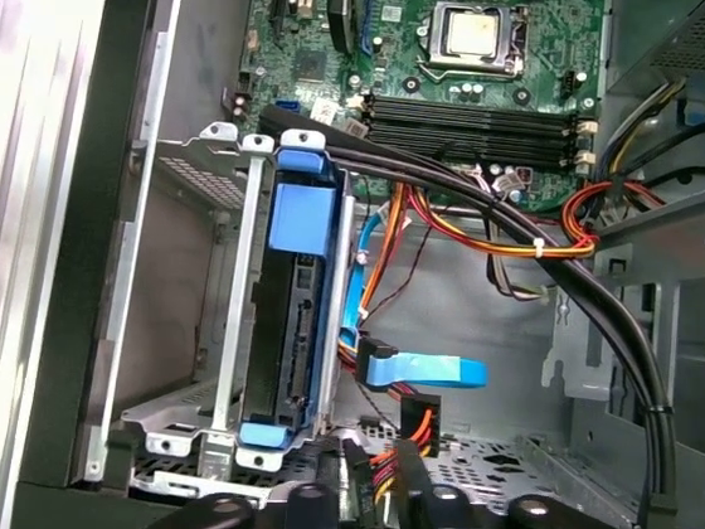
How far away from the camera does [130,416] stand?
0.635ft

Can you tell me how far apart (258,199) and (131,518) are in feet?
0.407

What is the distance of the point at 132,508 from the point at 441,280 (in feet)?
0.776

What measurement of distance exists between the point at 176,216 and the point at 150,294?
0.163 ft

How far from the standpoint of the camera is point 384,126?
336 mm

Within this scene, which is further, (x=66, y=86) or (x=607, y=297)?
(x=66, y=86)

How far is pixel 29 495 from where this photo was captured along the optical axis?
0.557ft

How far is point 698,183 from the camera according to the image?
33.9cm

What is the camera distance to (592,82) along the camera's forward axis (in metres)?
0.340

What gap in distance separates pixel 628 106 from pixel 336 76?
0.666 feet

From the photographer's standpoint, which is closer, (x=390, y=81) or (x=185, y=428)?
(x=185, y=428)

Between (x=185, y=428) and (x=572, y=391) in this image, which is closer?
(x=185, y=428)

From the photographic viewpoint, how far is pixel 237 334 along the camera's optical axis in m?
0.193

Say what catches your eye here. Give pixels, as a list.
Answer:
- power cable (419, 417)

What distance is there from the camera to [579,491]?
0.731 ft

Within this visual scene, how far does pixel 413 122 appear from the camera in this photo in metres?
0.337

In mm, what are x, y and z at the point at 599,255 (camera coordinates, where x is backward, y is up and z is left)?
(-315, 6, -155)

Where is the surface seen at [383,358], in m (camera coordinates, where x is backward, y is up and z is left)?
(-0.144, -0.027, -0.009)
